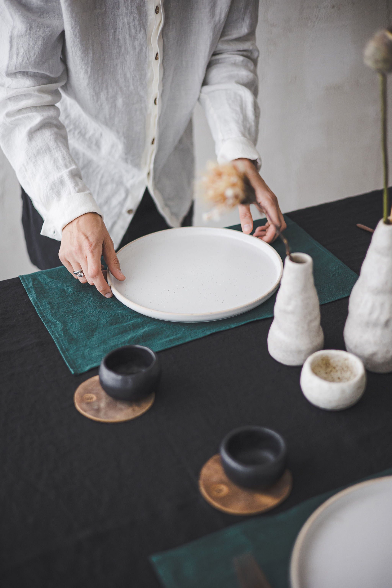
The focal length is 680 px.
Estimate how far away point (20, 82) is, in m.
1.096
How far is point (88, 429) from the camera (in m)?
0.835
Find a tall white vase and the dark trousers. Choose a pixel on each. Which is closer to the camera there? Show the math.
Tall white vase: at (296, 314), depth ≈ 86.4 cm
Dark trousers: at (51, 247), depth ≈ 140.9 cm
Comparison: 86.4 < 140.9
Closer to the camera: tall white vase
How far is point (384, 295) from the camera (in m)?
0.840
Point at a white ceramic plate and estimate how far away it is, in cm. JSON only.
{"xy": [196, 274], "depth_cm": 107.2}
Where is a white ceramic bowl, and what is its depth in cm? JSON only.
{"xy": [333, 379], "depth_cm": 84.8}
